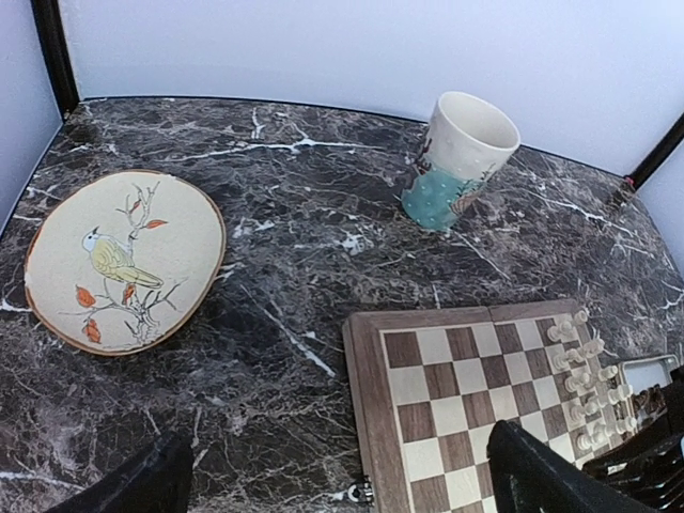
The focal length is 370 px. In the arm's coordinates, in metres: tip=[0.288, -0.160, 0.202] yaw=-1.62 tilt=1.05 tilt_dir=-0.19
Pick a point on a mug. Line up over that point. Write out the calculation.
Mug: pixel (460, 173)
Spot straight below the gripper: (282, 471)
Gap right in the image ≈ 0.142 m
Gap up in the image ≈ 0.247 m
Image right, in the arm's axes = (cos(yaw), sin(yaw)) = (cos(-1.62), sin(-1.62)) = (-0.049, -0.999)
Image up, in the arm's axes = (-sin(yaw), cos(yaw)) = (0.999, -0.049)
Move = gap right * image right + gap up * image up = 0.142 * (-0.049, -0.999) + 0.247 * (0.999, -0.049) = (0.240, -0.154) m
New position = tip + move = (0.288, -0.160) + (0.240, -0.154) = (0.528, -0.314) m
Length of the move = sqrt(0.240^2 + (-0.154)^2) = 0.285 m
Lined up before the move (within 0.02 m)? 0.285 >= 0.02, so no
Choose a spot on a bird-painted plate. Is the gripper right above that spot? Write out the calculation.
Bird-painted plate: pixel (124, 259)
Spot straight below the gripper: (282, 471)
Gap right in the image ≈ -0.162 m
Gap up in the image ≈ 0.167 m
Image right, in the arm's axes = (cos(yaw), sin(yaw)) = (cos(-1.62), sin(-1.62)) = (-0.049, -0.999)
Image up, in the arm's axes = (-sin(yaw), cos(yaw)) = (0.999, -0.049)
Move = gap right * image right + gap up * image up = -0.162 * (-0.049, -0.999) + 0.167 * (0.999, -0.049) = (0.175, 0.154) m
New position = tip + move = (0.288, -0.160) + (0.175, 0.154) = (0.463, -0.006) m
Length of the move = sqrt(0.175^2 + 0.154^2) = 0.233 m
Lined up (within 0.02 m)? 0.233 >= 0.02, so no
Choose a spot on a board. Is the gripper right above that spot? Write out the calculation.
Board: pixel (435, 374)
Spot straight below the gripper: (282, 471)
Gap right in the image ≈ 0.119 m
Gap up in the image ≈ 0.077 m
Image right, in the arm's axes = (cos(yaw), sin(yaw)) = (cos(-1.62), sin(-1.62)) = (-0.049, -0.999)
Image up, in the arm's axes = (-sin(yaw), cos(yaw)) = (0.999, -0.049)
Move = gap right * image right + gap up * image up = 0.119 * (-0.049, -0.999) + 0.077 * (0.999, -0.049) = (0.071, -0.123) m
New position = tip + move = (0.288, -0.160) + (0.071, -0.123) = (0.359, -0.283) m
Length of the move = sqrt(0.071^2 + (-0.123)^2) = 0.142 m
Lined up (within 0.02 m)? 0.142 >= 0.02, so no
